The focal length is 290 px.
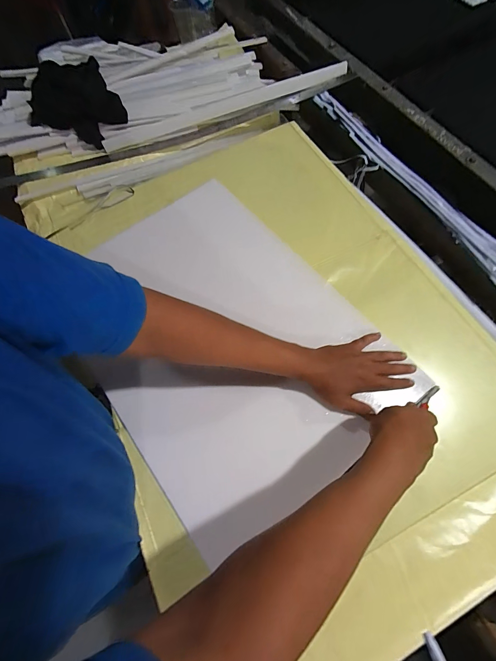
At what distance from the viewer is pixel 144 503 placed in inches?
16.34

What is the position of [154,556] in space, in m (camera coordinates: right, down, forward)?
(-0.125, 0.303, 0.386)

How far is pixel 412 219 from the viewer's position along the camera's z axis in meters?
0.642

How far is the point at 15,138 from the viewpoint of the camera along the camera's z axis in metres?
0.669

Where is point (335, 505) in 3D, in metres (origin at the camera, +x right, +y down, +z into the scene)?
(0.080, 0.160, 0.262)

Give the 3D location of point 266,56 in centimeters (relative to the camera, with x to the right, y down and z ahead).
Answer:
(4.8, -70.3, 73.9)

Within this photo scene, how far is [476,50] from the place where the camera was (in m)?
0.820

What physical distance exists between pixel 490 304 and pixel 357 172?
14.28 inches

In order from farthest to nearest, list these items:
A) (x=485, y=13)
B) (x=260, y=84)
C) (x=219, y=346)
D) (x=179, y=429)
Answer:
(x=485, y=13)
(x=260, y=84)
(x=179, y=429)
(x=219, y=346)

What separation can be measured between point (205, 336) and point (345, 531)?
9.32 inches

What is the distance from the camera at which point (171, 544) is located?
1.273 ft

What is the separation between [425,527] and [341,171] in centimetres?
66.6

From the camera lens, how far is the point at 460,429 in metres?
0.436

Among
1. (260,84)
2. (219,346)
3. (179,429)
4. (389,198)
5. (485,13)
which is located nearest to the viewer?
(219,346)

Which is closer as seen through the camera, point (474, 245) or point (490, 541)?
point (490, 541)

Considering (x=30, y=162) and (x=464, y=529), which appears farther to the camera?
(x=30, y=162)

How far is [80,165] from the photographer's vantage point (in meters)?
0.689

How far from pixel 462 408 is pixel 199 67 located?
2.990ft

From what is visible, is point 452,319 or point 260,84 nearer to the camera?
point 452,319

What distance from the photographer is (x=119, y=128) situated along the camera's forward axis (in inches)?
26.22

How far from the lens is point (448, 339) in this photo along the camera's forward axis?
0.483 meters

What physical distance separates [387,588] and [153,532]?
0.315 m

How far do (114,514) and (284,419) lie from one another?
9.85 inches
